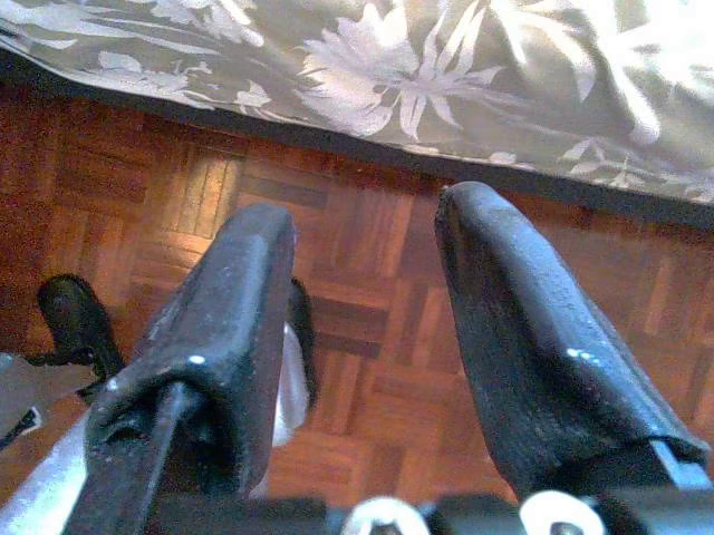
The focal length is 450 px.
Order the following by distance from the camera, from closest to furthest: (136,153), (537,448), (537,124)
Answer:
(537,448) → (537,124) → (136,153)

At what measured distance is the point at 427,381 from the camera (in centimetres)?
69.6

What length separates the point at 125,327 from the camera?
664 mm

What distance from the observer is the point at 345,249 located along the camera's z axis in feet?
2.192

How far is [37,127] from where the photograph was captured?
636mm

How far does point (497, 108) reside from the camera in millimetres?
350

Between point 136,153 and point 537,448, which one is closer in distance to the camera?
point 537,448

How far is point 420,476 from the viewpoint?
0.715m

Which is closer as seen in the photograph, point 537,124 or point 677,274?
point 537,124

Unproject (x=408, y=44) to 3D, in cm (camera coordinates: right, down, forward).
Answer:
(3.6, -14.5, 29.2)

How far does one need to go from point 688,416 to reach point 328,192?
0.681 metres

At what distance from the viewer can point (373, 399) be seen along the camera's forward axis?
70.0 centimetres

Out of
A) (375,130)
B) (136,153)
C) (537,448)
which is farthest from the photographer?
(136,153)

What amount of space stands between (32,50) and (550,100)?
0.428m

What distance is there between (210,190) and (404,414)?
0.450 metres

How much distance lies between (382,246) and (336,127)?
0.837 feet

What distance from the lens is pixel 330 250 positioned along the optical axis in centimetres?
66.8

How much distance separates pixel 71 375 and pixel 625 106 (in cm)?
64.2

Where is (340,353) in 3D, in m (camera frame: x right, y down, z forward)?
(-0.020, 0.138, 0.691)

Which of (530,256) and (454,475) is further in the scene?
(454,475)

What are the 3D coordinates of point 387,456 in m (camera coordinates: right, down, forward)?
(0.054, 0.306, 0.713)

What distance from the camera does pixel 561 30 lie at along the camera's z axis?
26.8cm

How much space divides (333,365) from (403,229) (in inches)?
9.25
